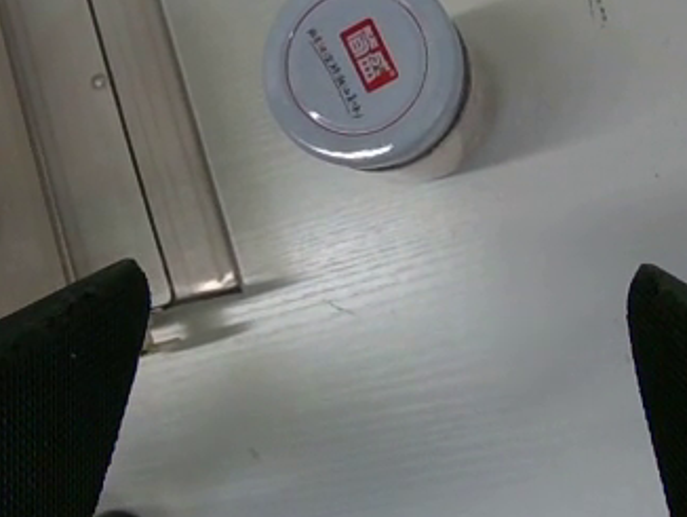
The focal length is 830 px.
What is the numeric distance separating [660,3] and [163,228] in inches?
9.00

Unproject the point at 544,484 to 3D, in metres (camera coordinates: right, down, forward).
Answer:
(0.079, 0.088, 0.327)

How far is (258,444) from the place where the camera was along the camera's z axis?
0.362m

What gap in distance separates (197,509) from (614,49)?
0.259 metres

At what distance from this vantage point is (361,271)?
0.345 metres

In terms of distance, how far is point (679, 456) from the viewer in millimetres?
118

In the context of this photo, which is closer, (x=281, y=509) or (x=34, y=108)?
(x=281, y=509)

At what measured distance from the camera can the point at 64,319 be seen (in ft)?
0.396

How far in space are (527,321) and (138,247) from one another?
0.173 m

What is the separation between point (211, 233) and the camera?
364mm

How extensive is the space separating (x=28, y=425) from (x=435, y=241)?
23.9 cm

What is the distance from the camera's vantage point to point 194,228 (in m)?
0.366

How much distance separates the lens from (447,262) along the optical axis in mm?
334

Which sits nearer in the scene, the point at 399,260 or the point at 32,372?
the point at 32,372

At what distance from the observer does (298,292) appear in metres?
0.354

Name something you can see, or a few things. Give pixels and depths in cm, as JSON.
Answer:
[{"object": "purplish lid", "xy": [361, 68], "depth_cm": 24.4}]

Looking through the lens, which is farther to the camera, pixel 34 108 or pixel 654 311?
pixel 34 108

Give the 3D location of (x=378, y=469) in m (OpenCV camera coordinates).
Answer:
(0.015, 0.085, 0.347)
